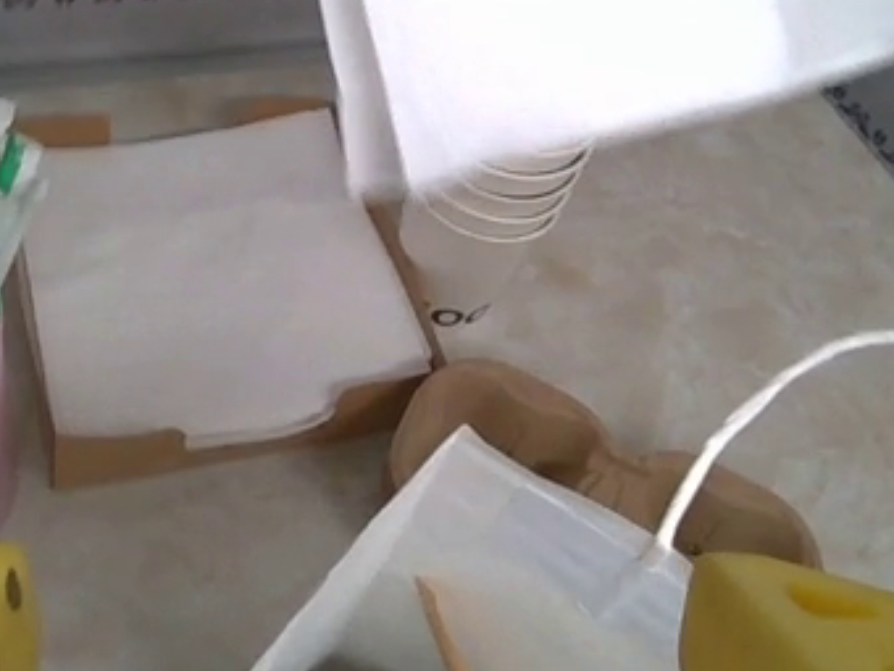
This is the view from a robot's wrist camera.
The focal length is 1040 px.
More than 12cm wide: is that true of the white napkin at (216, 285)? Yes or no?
Yes

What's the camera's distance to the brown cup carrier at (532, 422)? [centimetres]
About 53.3cm

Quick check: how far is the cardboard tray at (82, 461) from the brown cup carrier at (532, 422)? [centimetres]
About 22.6cm

